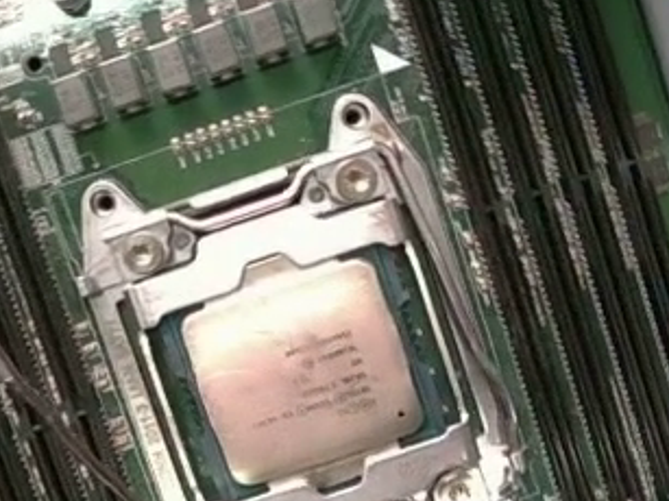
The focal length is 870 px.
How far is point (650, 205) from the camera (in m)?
0.178
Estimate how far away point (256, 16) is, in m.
0.173
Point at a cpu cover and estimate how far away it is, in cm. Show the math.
Location: (236, 216)
Edge pixels: (127, 409), (473, 306)
Apparent size = sqrt((473 - 127)^2 + (409 - 306)^2) = 361 px
Physical size ≈ 7.6 cm
Distance from the camera = focal length * physical size / apparent size = 870 * 7.6 / 361 = 18.3 cm
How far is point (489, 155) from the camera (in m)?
0.180
